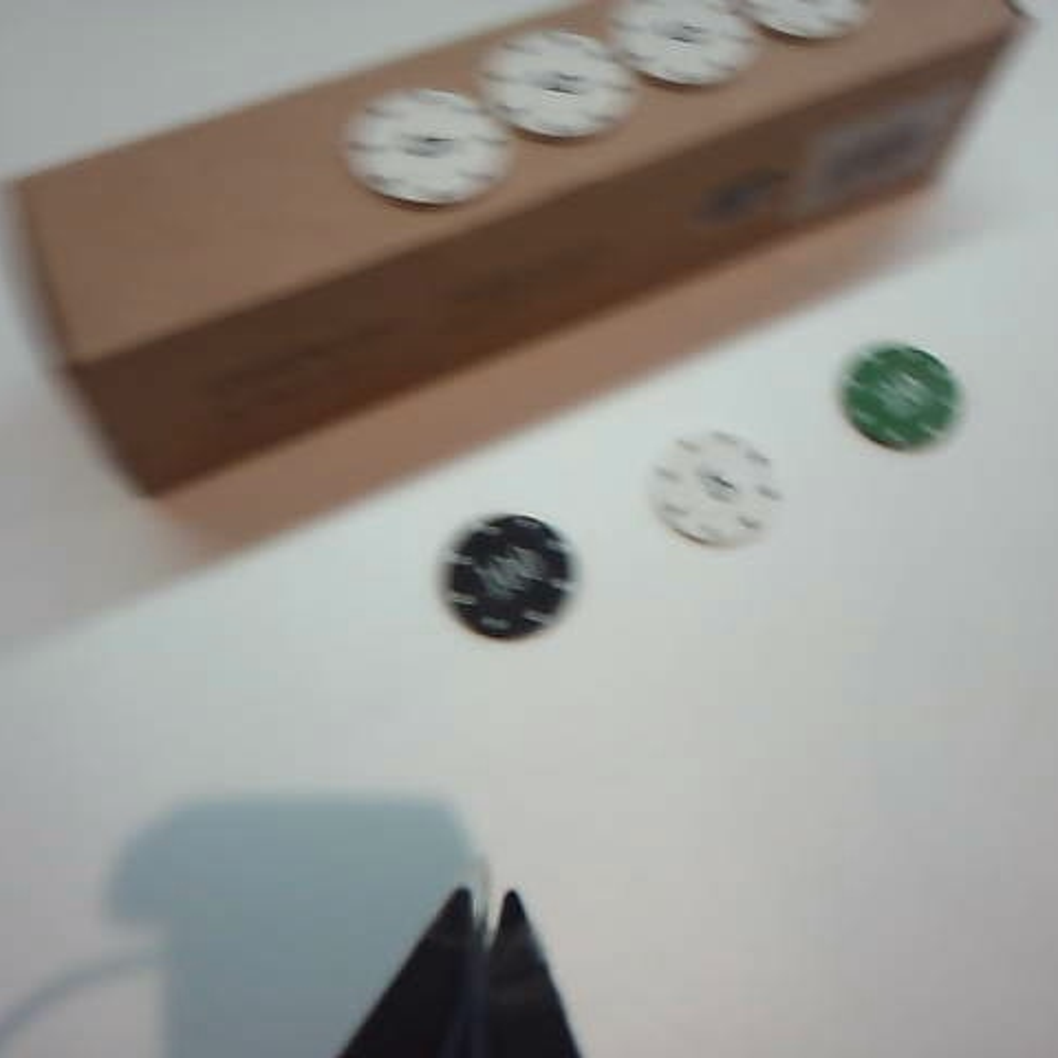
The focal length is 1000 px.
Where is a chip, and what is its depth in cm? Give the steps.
Location: (900, 397)
Edges: (844, 369), (956, 425)
Apparent size = √((956 - 844)² + (425 - 369)²) = 125 px
Actual size ≈ 4.0 cm
Depth = focal length · actual size / apparent size = 1000 · 4.0 / 125 = 32.0 cm
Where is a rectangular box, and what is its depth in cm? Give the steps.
Location: (516, 245)
Edges: (62, 343), (1005, 45)
Apparent size = √((1005 - 62)² + (343 - 45)²) = 989 px
Actual size ≈ 28.3 cm
Depth = focal length · actual size / apparent size = 1000 · 28.3 / 989 = 28.6 cm
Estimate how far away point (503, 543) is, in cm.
29.7
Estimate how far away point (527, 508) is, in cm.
30.3
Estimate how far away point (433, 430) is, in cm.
31.1
